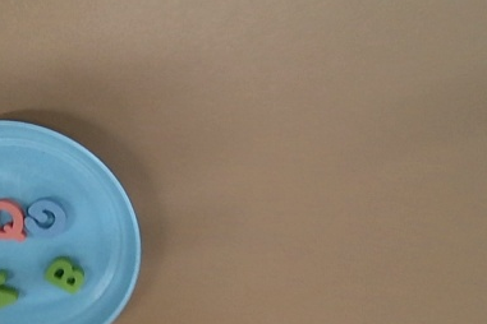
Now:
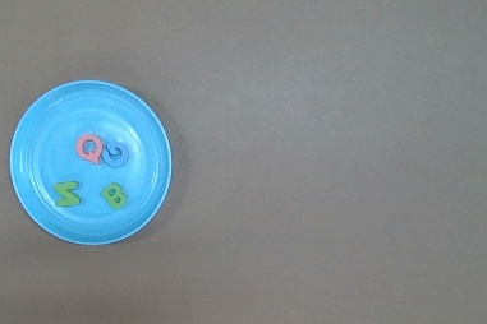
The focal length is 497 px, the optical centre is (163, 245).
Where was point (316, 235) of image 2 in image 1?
[368, 250]
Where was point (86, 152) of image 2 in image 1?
[0, 227]
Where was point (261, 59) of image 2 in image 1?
[236, 7]
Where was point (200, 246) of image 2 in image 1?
[206, 307]
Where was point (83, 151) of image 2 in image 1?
out of view
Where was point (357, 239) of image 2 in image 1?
[426, 240]
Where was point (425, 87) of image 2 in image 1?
out of view
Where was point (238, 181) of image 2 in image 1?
[241, 207]
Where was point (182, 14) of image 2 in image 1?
out of view
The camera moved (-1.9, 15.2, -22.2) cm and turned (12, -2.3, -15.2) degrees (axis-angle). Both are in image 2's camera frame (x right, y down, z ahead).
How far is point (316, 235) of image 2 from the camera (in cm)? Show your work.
Match in image 1: (368, 250)
Lens distortion: small
Without the rotation = (368, 250) rotated by (-12, 2.3, 15.2) degrees = (376, 416)
Parallax in y = 416 - 235 = 181 px
Pixels from centre = 416 - 245 = 171 px
Depth = (focal length * move down - pixels from centre * move ahead) / parallax = (497 * 15.2 - 171 * (-22.2)) / 181 = (7554.4 - (-3796.2)) / 181 = 11350.6 / 181 = 62.7 cm
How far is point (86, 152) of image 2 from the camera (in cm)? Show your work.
Match in image 1: (0, 227)
Lens distortion: small
Without the rotation = (0, 227) rotated by (-12, 2.3, 15.2) degrees = (17, 291)
Parallax in y = 291 - 152 = 139 px
Pixels from centre = 291 - 245 = 46 px
Depth = (focal length * move down - pixels from centre * move ahead) / parallax = (497 * 15.2 - 46 * (-22.2)) / 139 = (7554.4 - (-1021.2)) / 139 = 8575.6 / 139 = 61.7 cm
